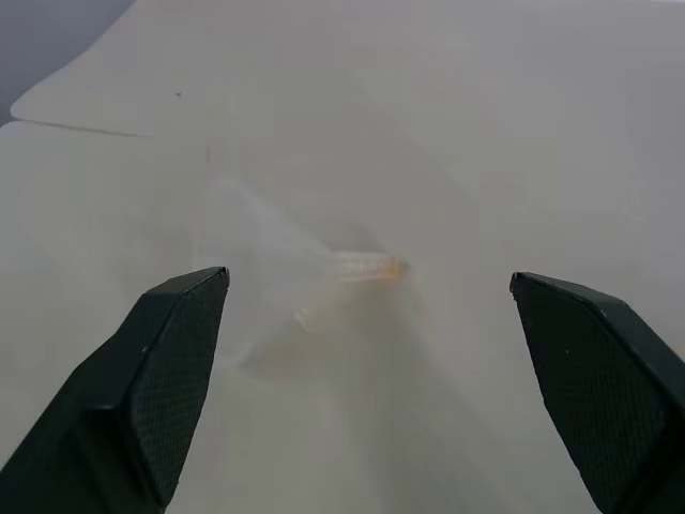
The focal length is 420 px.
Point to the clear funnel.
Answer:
(277,282)

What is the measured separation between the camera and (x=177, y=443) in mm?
69

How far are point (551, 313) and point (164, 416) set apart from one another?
7.3 cm

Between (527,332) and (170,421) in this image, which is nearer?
(170,421)

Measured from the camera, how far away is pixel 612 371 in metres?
0.065

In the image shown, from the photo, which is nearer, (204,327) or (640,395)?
(640,395)

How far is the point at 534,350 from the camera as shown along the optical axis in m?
0.090

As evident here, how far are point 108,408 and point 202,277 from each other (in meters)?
0.036

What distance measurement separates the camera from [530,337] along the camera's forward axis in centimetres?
9.2

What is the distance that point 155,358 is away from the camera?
0.204ft

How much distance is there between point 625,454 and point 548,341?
0.083 ft

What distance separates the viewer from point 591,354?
70 mm

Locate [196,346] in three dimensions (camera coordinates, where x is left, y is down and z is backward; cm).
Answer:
(2.6, 1.6, -7.8)

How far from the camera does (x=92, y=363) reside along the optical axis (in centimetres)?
6.1

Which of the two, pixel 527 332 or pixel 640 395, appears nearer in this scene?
pixel 640 395

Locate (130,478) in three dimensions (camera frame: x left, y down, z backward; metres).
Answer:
(0.030, 0.032, -0.060)

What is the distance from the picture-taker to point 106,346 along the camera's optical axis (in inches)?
2.51

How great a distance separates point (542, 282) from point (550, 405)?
2.5cm
